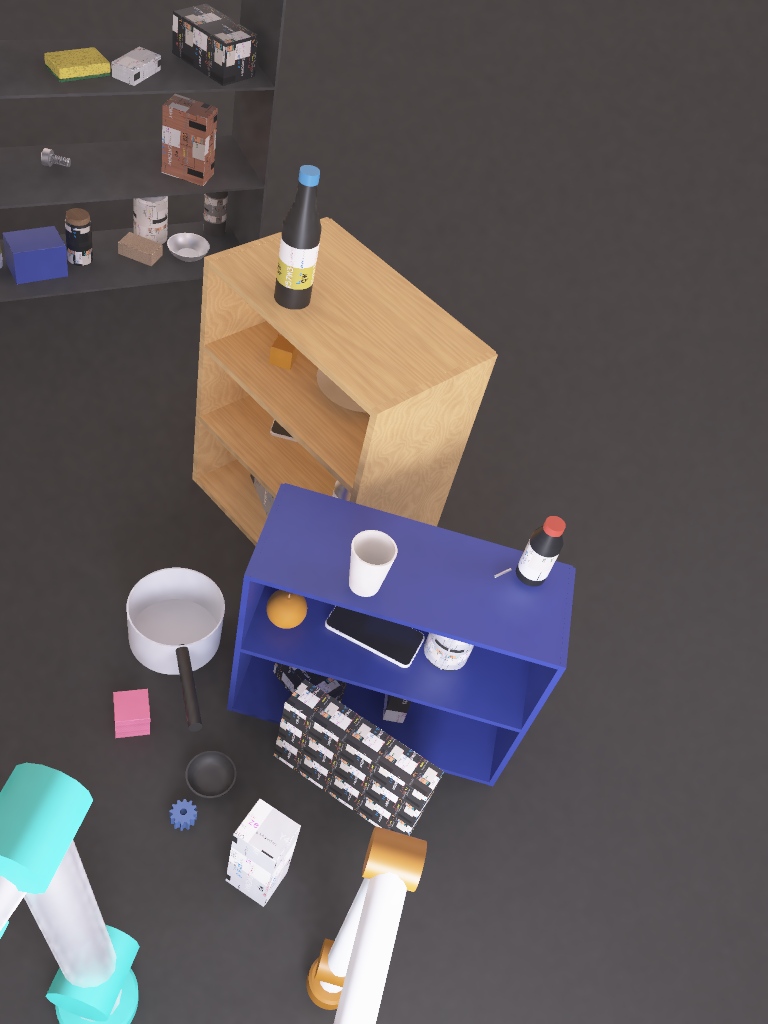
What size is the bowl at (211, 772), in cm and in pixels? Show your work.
Physical size ≈ 7.8 cm
Opposite edges: (193, 792), (227, 757)
Size in the image = √((227 − 193)² + (792 − 757)²) = 49 px
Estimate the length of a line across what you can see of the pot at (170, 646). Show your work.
Physical size ≈ 15.0 cm
Opposite edges: (129, 640), (214, 653)
Size in the image = √((214 − 129)² + (653 − 640)²) = 86 px
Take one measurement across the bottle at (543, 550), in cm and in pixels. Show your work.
Physical size ≈ 4.7 cm
Opposite edges: (528, 543), (556, 557)
Size in the image = √((556 − 528)² + (557 − 543)²) = 31 px
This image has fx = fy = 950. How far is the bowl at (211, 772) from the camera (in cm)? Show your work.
Depth = focal length × physical size / size in the image = 950 × 7.8 / 49 = 151.2 cm
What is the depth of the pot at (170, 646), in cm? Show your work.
Depth = focal length × physical size / size in the image = 950 × 15.0 / 86 = 165.7 cm
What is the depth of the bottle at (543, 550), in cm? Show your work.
Depth = focal length × physical size / size in the image = 950 × 4.7 / 31 = 144.0 cm
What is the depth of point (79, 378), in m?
2.138
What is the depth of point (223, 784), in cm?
157.9
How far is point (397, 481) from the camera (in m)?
1.632
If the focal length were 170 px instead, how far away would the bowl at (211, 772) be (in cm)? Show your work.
Depth = focal length × physical size / size in the image = 170 × 7.8 / 49 = 27.1 cm
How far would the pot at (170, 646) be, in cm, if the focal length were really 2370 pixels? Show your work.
Depth = focal length × physical size / size in the image = 2370 × 15.0 / 86 = 413.4 cm
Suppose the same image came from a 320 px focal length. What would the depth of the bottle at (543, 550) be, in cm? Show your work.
Depth = focal length × physical size / size in the image = 320 × 4.7 / 31 = 48.5 cm
